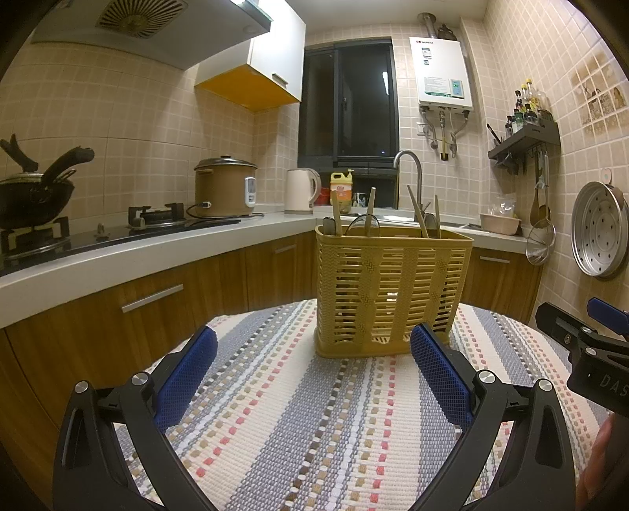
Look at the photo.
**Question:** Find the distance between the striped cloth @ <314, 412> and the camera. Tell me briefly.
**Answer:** The distance from the camera to the striped cloth @ <314, 412> is 19.1 centimetres.

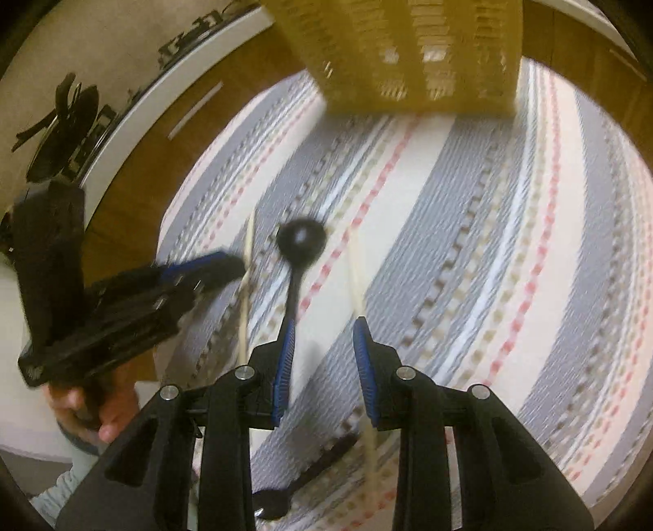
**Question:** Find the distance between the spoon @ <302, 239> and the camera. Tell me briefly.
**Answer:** The distance from the camera to the spoon @ <302, 239> is 17.3 centimetres.

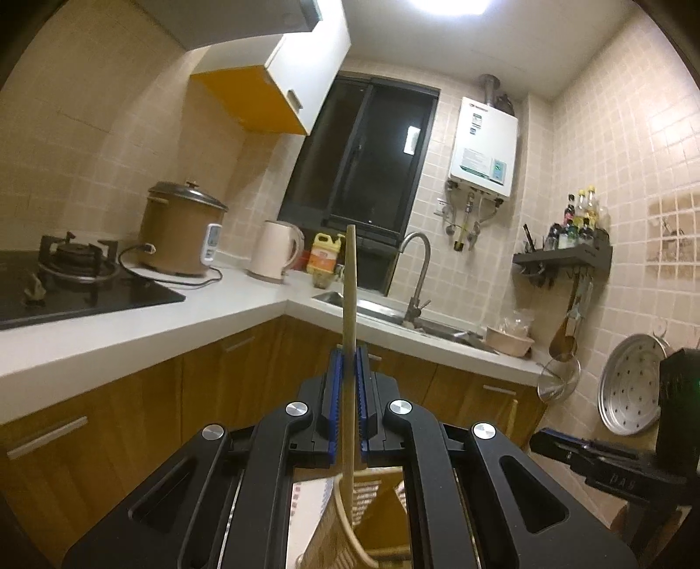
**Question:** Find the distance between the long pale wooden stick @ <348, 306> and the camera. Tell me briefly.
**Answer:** The distance from the camera to the long pale wooden stick @ <348, 306> is 12.7 centimetres.

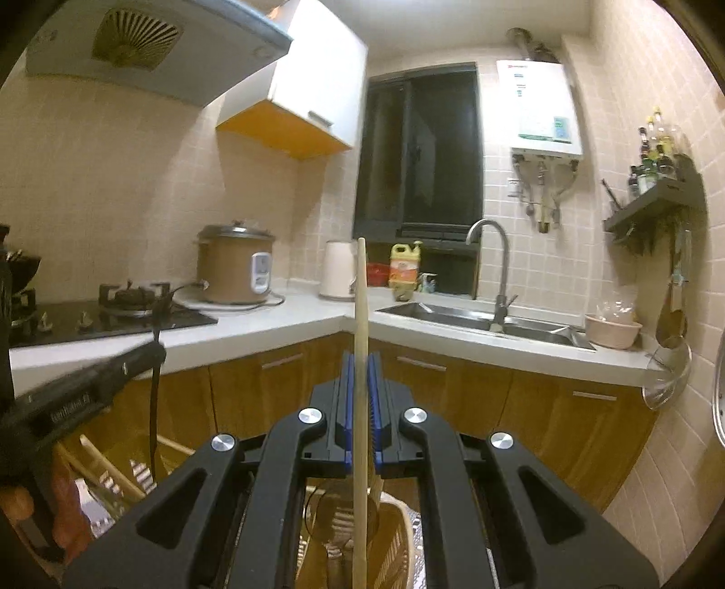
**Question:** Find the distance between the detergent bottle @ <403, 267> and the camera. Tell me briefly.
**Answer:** The distance from the camera to the detergent bottle @ <403, 267> is 139.4 centimetres.

